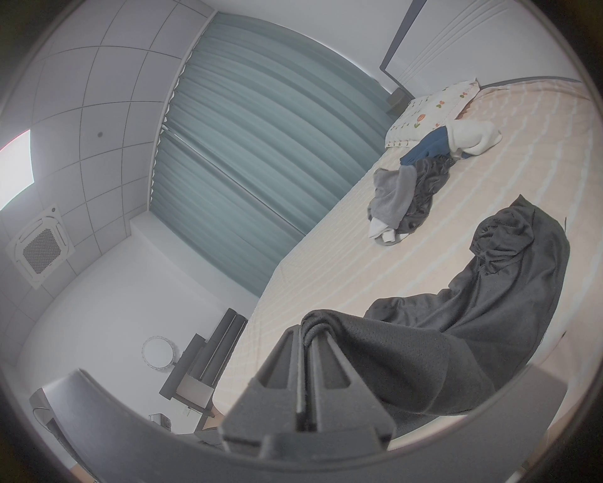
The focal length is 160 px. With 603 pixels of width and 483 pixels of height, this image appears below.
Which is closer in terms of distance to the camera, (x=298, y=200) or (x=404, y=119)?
(x=404, y=119)

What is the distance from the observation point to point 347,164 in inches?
57.36

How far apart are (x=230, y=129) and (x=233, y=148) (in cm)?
21.8

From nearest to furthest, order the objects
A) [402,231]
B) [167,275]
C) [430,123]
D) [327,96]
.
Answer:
[402,231]
[430,123]
[327,96]
[167,275]

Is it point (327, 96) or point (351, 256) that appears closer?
point (351, 256)

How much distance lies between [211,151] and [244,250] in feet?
4.63

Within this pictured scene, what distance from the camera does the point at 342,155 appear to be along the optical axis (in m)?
1.42

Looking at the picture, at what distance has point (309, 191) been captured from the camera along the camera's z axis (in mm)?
1681

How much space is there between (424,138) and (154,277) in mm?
3504

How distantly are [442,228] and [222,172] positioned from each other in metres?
2.10

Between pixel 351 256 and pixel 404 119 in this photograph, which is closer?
pixel 351 256

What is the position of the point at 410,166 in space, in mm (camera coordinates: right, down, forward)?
(308, -212, 383)

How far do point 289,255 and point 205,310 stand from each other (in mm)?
2001

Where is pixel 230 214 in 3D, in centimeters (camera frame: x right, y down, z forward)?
(-94.0, -35.3, 205.4)

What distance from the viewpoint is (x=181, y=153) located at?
5.625ft

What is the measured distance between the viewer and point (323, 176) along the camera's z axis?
1.57 metres

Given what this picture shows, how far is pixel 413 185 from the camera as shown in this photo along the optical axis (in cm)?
36.7

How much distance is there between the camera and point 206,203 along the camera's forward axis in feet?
6.71

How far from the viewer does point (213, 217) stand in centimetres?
213.7

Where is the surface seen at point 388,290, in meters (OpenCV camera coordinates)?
(0.197, 0.111, 0.334)

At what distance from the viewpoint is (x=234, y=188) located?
1838mm

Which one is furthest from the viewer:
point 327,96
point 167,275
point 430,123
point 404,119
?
point 167,275

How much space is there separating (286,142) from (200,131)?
3.686 ft
